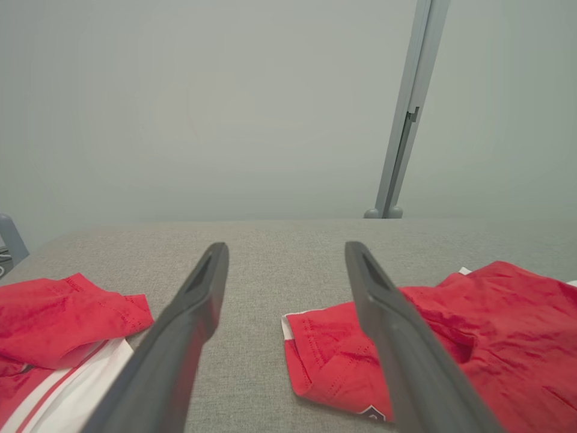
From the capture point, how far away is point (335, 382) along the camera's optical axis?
209mm

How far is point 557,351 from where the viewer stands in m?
0.205

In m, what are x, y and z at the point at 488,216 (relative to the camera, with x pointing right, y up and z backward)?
(0.601, 0.001, -0.862)

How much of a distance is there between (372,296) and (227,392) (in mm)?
203

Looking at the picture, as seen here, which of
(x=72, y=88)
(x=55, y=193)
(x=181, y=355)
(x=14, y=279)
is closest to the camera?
(x=181, y=355)

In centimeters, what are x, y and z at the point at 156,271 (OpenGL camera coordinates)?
(-16.1, -6.8, -36.0)

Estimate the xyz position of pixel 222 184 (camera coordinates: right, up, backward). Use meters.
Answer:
(-0.165, 0.080, -0.753)

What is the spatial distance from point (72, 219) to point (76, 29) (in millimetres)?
444

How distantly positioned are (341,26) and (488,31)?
1.081 ft

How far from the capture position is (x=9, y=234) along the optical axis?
0.758m

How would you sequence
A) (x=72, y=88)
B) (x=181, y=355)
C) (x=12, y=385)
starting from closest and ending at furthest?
(x=181, y=355) → (x=12, y=385) → (x=72, y=88)

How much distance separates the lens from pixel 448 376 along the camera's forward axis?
0.188 feet

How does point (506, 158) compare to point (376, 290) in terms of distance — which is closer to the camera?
point (376, 290)

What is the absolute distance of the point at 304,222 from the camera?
495 mm

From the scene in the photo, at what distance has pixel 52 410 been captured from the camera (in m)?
0.203

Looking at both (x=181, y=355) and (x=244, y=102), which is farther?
(x=244, y=102)

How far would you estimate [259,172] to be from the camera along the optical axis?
74.7 cm

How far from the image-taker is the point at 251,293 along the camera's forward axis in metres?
0.323

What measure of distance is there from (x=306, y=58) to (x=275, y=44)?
6.9cm

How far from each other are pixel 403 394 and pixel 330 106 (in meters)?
0.691

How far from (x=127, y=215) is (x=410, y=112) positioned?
0.755 metres

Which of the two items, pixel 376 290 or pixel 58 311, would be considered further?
pixel 58 311

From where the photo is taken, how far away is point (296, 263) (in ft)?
1.230
